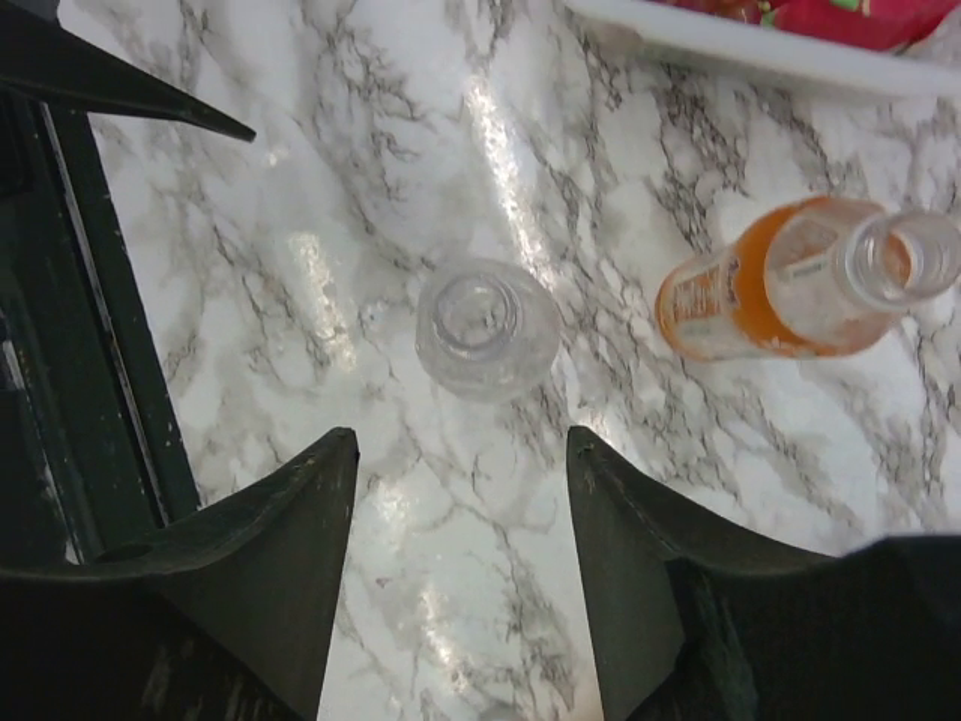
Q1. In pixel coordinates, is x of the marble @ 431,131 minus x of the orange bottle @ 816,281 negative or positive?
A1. negative

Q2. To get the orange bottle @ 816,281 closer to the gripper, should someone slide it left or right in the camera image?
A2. left

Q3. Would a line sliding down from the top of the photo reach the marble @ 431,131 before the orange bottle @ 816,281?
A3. yes

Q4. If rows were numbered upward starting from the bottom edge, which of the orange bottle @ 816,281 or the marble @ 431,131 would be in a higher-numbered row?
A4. the marble

